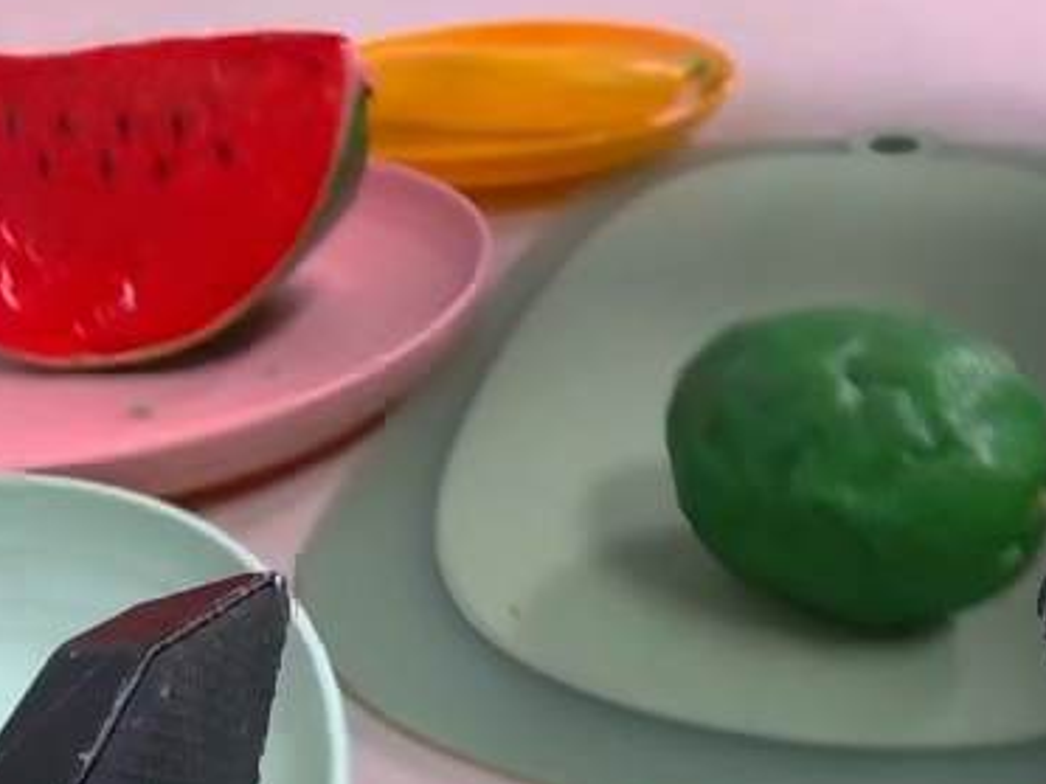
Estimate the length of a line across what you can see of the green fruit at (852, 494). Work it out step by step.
Real size ≈ 5.2 cm
Edge pixels: (828, 616), (889, 316)
Apparent size = √((889 - 828)² + (616 - 316)²) = 306 px
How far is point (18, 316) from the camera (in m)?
0.293
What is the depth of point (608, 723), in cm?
18.8
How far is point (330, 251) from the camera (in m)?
0.348
